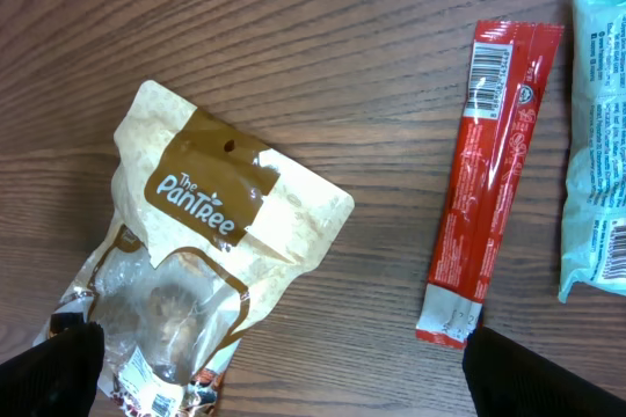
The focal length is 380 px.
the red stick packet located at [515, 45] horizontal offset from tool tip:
Right by 9.9 centimetres.
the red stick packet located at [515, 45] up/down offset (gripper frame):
Up by 6.8 centimetres.
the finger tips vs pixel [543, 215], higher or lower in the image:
Lower.
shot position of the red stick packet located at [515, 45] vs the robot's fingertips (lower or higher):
Higher.
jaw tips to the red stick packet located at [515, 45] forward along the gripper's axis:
10.6 centimetres.
